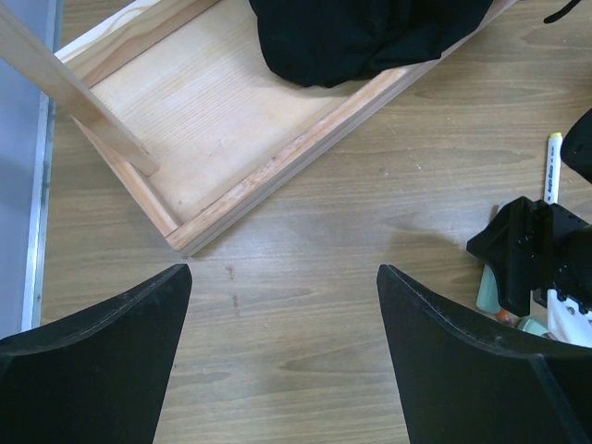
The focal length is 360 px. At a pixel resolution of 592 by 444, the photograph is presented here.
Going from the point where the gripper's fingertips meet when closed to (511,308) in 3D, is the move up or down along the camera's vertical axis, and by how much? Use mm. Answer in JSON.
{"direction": "down", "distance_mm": 41}

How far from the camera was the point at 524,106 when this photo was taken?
41.9 centimetres

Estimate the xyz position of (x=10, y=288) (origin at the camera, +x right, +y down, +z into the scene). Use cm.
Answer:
(-29.6, 6.4, 36.9)

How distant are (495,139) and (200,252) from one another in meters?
0.35

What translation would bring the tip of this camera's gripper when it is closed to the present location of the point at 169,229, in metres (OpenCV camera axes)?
(-0.109, -0.016, 0.176)

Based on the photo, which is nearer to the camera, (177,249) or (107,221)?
(177,249)

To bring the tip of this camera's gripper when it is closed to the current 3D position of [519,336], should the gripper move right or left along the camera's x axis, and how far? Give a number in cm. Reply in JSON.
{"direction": "right", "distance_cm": 5.4}

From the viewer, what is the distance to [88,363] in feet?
0.26

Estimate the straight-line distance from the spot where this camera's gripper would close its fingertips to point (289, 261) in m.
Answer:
0.23

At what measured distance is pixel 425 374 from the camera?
0.315 feet

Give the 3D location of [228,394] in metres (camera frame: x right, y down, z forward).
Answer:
(-0.068, 0.165, 0.353)

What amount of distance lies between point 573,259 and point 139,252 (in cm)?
38.0

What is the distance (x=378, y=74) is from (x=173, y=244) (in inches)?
10.67

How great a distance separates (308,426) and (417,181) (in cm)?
27.7

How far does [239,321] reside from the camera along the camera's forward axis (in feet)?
1.20

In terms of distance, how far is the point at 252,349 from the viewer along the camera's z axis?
14.21 inches

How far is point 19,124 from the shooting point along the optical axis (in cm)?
40.0

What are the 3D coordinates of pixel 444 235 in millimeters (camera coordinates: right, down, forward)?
(157, 10, 388)

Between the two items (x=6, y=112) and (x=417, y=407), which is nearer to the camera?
(x=417, y=407)

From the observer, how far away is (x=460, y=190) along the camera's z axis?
39.8cm

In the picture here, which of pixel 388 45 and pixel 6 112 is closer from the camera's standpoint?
pixel 388 45

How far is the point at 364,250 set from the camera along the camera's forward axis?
382 mm

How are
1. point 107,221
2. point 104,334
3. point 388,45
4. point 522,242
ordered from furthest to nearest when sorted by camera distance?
point 107,221 → point 388,45 → point 522,242 → point 104,334

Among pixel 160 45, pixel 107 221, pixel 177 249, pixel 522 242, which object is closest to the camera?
pixel 522 242

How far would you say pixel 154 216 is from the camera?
327 millimetres

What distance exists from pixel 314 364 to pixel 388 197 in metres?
0.19

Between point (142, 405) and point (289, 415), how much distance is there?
0.28 metres
